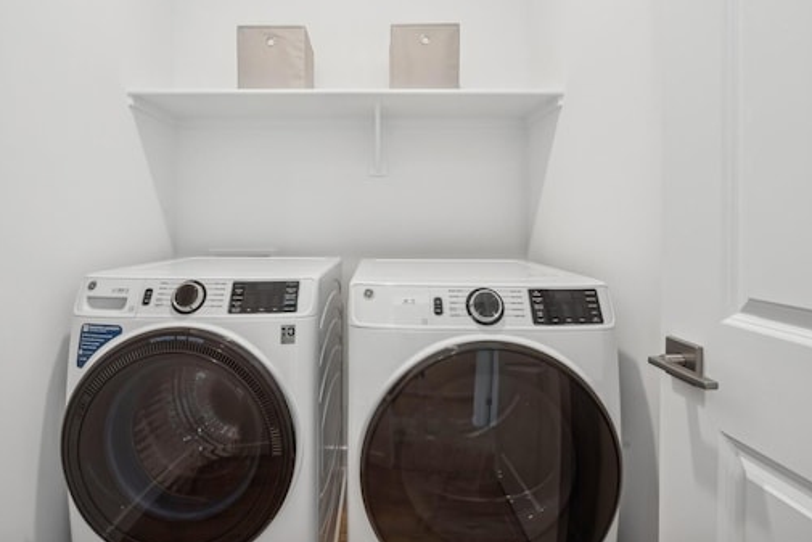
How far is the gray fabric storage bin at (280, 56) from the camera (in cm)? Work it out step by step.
Edge pixels: (236, 57), (314, 58)
Real size ≈ 28.1 cm
Apparent size = √((314 − 236)² + (58 − 57)²) = 78 px
Focal length ≈ 450 px
Depth = focal length × real size ÷ apparent size = 450 × 28.1 ÷ 78 = 162.1 cm
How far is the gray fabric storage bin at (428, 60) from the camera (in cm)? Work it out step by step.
Edge pixels: (389, 55), (459, 55)
Real size ≈ 25.5 cm
Apparent size = 459 − 389 = 70 px
Depth = focal length × real size ÷ apparent size = 450 × 25.5 ÷ 70 = 163.9 cm
